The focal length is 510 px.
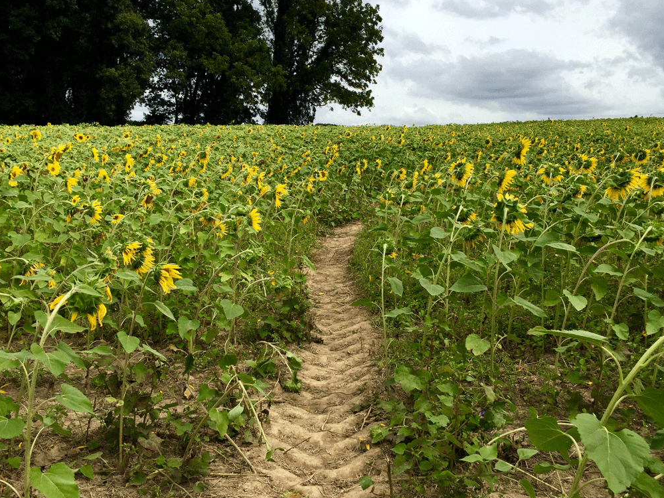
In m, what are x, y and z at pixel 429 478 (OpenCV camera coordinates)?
(0.43, 1.01, 2.24)

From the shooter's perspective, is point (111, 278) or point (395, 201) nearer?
point (111, 278)

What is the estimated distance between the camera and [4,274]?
128 inches

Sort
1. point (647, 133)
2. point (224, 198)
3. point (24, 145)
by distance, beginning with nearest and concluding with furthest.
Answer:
1. point (224, 198)
2. point (24, 145)
3. point (647, 133)

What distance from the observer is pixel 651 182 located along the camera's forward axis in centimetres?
365

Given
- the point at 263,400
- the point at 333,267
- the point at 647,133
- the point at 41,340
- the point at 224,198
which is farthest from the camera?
the point at 647,133

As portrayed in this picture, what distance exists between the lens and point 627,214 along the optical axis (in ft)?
11.5

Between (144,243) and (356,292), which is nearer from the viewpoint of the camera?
(144,243)

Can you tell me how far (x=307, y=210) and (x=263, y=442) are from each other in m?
3.08

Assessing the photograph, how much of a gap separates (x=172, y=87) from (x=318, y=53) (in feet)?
33.3

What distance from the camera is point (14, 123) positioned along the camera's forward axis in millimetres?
27204

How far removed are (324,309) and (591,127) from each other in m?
15.9

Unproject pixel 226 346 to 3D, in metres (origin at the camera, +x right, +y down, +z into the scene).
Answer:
(-0.64, 0.59, 3.07)

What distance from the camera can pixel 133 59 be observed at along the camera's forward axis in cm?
2888

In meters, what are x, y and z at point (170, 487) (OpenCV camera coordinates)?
(-0.74, 1.09, 2.32)

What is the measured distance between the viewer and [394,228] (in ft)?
19.7

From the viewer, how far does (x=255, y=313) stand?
4027mm

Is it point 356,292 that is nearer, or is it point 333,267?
point 356,292

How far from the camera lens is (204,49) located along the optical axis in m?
32.1

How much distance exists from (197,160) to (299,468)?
444cm

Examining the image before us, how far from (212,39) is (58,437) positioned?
3280 centimetres

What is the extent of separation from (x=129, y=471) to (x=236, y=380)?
659 millimetres

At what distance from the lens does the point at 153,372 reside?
2.67 metres
